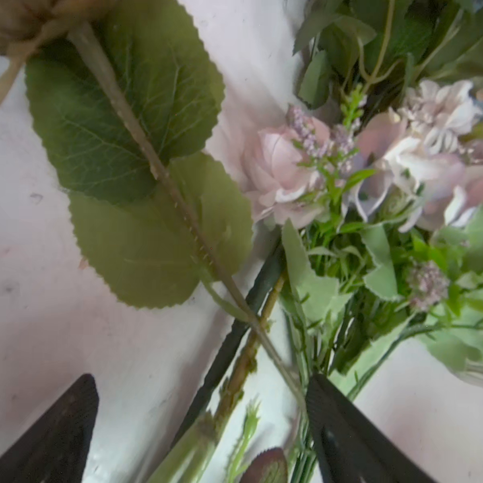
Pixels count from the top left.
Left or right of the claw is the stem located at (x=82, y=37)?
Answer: Left
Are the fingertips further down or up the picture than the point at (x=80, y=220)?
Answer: Down
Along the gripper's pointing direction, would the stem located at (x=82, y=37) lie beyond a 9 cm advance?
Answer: No
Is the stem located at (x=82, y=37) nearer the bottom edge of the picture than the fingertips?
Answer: No
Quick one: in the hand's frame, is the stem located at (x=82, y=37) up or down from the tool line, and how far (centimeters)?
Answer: Up 10.2 cm
